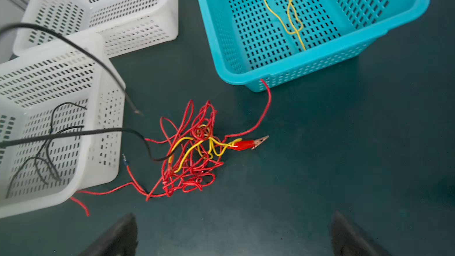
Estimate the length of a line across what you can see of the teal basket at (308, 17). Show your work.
Physical size ≈ 26.6 cm
Opposite edges: (202, 17), (418, 17)
Size in pixels = 418 − 202 = 216 px
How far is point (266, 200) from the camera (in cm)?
28.0
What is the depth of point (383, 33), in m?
0.221
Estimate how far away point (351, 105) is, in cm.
30.0
